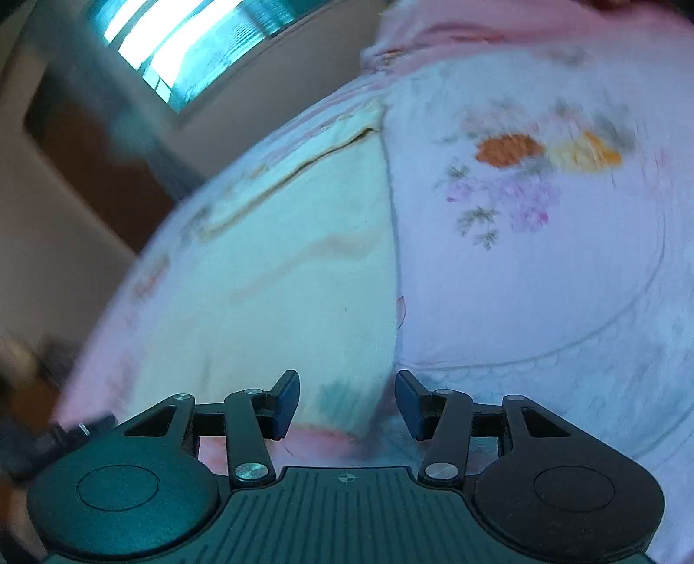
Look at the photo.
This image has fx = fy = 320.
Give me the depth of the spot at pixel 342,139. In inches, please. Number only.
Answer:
19.6
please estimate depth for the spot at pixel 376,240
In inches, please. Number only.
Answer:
9.9
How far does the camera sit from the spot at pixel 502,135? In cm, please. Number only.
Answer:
25.9
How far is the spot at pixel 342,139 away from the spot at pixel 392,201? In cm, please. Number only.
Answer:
29.3
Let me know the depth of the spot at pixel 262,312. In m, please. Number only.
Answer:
0.279
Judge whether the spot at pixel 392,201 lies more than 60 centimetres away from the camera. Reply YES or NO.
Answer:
NO
